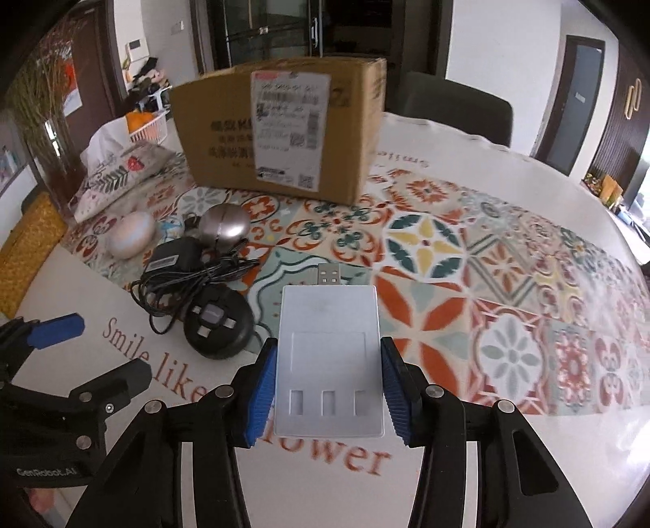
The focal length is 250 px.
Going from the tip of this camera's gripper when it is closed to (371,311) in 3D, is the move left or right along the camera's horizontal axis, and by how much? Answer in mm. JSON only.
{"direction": "right", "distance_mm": 19}

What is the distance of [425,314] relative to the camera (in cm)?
18.8

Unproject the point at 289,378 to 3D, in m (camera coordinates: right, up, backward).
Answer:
(-0.017, -0.044, -0.104)

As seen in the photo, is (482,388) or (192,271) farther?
(192,271)

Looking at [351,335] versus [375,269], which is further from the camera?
[375,269]

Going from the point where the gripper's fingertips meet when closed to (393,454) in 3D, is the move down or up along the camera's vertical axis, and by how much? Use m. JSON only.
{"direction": "down", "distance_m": 0.076}

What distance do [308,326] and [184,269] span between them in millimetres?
131

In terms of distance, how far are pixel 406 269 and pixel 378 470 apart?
0.165 meters

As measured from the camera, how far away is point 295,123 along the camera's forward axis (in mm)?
198

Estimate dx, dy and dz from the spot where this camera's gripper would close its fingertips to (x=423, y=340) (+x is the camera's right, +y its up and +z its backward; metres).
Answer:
(0.070, -0.009, -0.046)

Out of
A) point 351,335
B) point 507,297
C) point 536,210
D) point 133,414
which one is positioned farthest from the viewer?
point 536,210

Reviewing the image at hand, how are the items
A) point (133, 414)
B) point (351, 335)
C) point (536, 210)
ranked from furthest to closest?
point (536, 210) > point (133, 414) > point (351, 335)

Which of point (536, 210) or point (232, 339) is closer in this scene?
point (232, 339)

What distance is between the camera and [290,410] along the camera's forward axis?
9.7cm

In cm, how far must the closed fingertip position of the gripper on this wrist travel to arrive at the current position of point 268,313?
7.9

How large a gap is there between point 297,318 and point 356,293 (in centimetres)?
3.2

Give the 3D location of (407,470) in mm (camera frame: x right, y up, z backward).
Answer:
(51, -123, -120)

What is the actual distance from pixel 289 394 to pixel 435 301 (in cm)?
14.6

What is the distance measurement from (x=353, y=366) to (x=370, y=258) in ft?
0.436

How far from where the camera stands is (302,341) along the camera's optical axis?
112 millimetres

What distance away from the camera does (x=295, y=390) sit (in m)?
0.101

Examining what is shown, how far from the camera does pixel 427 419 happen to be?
0.213 feet

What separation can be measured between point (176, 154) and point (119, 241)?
299mm

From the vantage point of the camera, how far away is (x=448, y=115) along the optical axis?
568 millimetres

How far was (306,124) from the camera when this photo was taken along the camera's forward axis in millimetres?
196

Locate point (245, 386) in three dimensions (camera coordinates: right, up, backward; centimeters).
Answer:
(-2.9, -3.7, -7.9)

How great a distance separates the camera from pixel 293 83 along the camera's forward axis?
165mm
